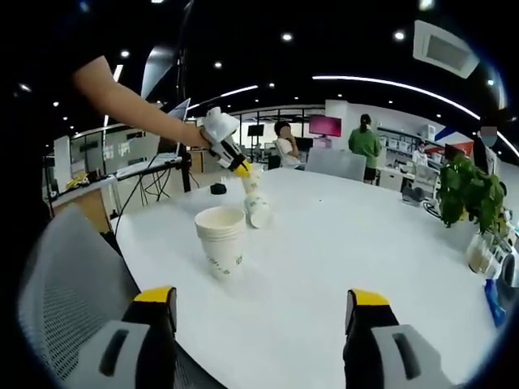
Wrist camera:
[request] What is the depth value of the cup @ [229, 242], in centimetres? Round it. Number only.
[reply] 22
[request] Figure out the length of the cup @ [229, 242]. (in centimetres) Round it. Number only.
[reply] 11
